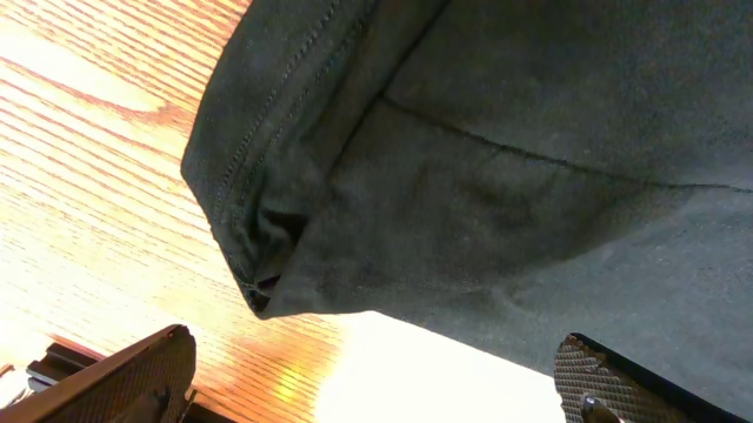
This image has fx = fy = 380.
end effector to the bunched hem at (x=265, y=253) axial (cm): 6.5
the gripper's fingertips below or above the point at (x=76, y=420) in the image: above
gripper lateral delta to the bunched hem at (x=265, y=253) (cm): left by 4.7
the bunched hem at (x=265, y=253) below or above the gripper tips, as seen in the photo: above
